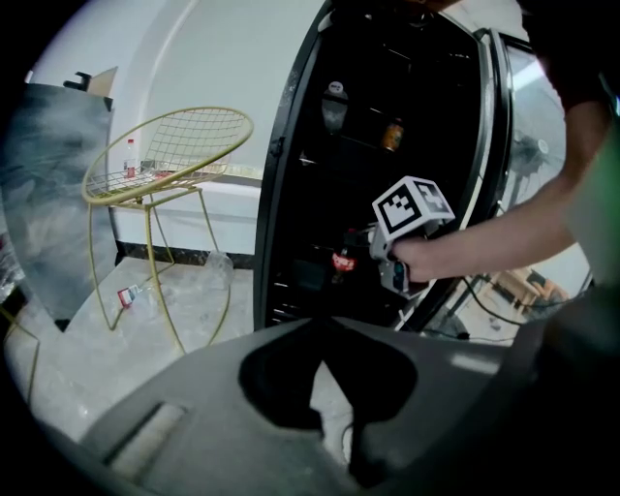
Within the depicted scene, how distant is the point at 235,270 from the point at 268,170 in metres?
0.646

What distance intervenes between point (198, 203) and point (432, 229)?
0.745m

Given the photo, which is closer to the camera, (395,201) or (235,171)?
(395,201)

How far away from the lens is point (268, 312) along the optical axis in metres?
0.338

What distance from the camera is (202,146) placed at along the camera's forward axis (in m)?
0.532

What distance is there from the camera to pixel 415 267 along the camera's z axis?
18.2 centimetres

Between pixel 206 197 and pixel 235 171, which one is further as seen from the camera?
pixel 235 171

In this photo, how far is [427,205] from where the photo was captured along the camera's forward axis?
0.480 feet

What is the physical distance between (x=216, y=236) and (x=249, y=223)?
170mm

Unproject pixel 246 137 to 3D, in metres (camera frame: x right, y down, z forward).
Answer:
(-0.176, -0.282, 0.299)

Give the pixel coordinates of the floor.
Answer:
(68, 359)

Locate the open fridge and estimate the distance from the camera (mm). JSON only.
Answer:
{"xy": [276, 204], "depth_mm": 216}

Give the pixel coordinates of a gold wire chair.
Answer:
(166,156)

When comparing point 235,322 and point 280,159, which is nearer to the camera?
point 280,159

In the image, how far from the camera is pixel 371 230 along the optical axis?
0.753 ft

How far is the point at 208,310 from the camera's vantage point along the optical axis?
0.455 meters

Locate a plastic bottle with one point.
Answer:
[124,295]

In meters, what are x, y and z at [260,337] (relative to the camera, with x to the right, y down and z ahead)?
(-0.032, 0.052, 0.074)

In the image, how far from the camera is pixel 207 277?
20.20 inches

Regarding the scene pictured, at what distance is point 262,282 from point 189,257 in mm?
602

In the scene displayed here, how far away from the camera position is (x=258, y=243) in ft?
0.799
